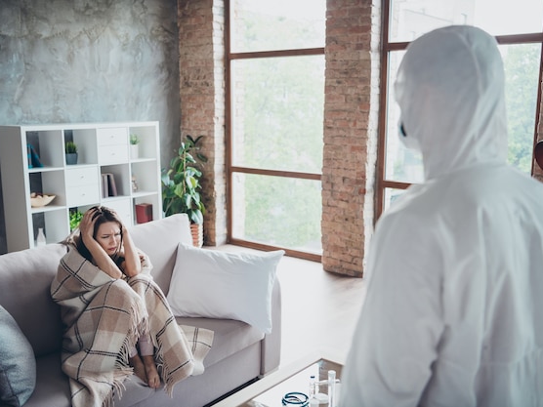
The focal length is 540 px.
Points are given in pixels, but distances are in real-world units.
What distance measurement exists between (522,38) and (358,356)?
3.82m

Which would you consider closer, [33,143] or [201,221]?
[33,143]

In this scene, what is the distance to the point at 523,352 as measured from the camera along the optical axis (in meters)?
1.18

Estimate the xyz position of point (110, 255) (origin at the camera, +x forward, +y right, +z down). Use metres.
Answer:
(2.67, -0.79, 0.25)

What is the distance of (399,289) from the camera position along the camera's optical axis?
1.10 metres

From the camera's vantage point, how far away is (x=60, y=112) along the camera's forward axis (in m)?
5.19

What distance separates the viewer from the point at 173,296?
2.92 meters

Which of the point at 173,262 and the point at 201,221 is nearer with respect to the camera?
the point at 173,262

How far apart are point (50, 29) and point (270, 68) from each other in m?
2.16

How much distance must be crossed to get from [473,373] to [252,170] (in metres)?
5.03

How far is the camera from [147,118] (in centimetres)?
599

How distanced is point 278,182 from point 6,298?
378 centimetres

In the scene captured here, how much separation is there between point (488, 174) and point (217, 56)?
518 cm

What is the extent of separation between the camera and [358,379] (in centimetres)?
118

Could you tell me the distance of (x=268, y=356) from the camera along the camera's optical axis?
306 centimetres

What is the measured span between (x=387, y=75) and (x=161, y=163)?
2751 mm

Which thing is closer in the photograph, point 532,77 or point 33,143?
point 532,77

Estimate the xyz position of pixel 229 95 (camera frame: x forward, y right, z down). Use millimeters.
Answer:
(6108, -465, -1217)

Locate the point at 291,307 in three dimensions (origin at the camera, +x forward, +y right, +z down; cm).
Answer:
(431, 16, 83)

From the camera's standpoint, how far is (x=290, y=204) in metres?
5.83

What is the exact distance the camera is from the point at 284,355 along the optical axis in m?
3.46

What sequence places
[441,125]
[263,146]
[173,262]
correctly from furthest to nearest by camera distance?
[263,146] → [173,262] → [441,125]

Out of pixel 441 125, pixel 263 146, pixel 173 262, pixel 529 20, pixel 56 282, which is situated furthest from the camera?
pixel 263 146
